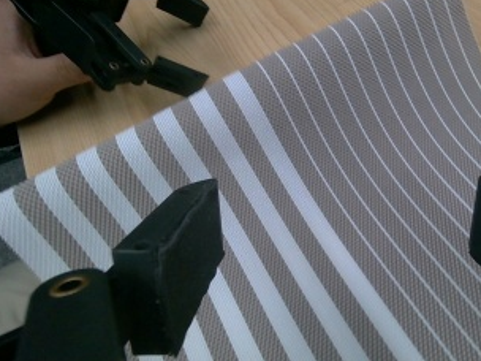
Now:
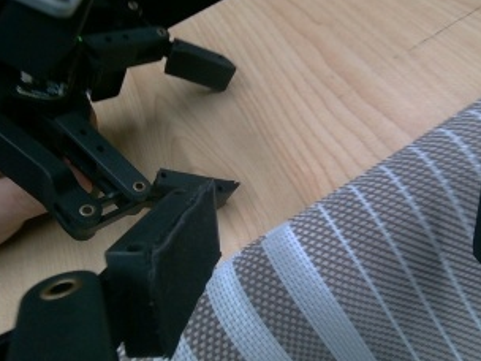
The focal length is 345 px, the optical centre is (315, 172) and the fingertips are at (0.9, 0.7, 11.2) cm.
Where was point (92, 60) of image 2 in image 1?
out of view
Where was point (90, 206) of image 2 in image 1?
[116, 64]
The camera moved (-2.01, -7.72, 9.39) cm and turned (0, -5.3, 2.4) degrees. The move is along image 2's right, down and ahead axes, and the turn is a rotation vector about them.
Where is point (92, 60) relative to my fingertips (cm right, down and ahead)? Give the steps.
Match in image 1: out of view, so can't triangulate
Depth ≈ 17.0 cm
Right of the camera = (x − centre x) × depth / focal length = (92 − 315) × 17.0 / 345 = -11.0 cm
Down from the camera = (y − centre y) × depth / focal length = (60 − 172) × 17.0 / 345 = -5.5 cm
Offset = (right, down, depth) − fingertips = (-11.0, -5.5, 17.0) − (0.9, 0.7, 11.2) = (-11.9, -6.2, 5.8) cm
Would the fingertips close on that exact spot? no
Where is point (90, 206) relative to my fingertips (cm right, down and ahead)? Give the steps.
Match in image 1: (116, 64)
Lens distortion: small
With the camera's turn undone = (116, 64) rotated by (0, 5.3, -2.4) degrees = (152, 76)
Parallax in y = 76 − 206 = -130 px
Pixels from centre = 76 − 172 = -96 px
Depth = (focal length × move down − pixels from centre × move ahead) / parallax = (345 × (-7.72) − (-96) × 9.39) / (-130) = (-2663.4 − (-901.44)) / (-130) = -1761.96 / (-130) = 13.6 cm
Right of the camera = (x − centre x) × depth / focal length = (90 − 315) × 13.6 / 345 = -8.9 cm
Down from the camera = (y − centre y) × depth / focal length = (206 − 172) × 13.6 / 345 = 1.3 cm
Offset = (right, down, depth) − fingertips = (-8.9, 1.3, 13.6) − (0.9, 0.7, 11.2) = (-9.8, 0.6, 2.4) cm
Would the fingertips close on that exact spot? no
